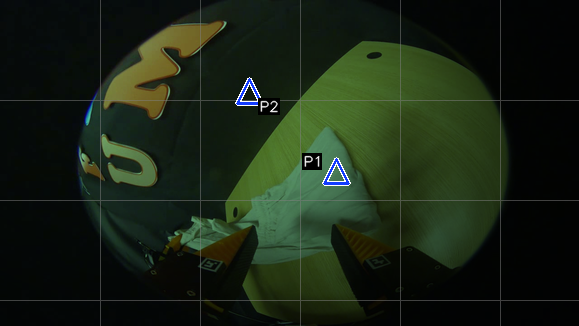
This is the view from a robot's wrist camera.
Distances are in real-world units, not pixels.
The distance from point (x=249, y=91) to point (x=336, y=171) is 36 centimetres.
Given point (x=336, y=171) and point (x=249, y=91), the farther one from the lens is point (x=249, y=91).
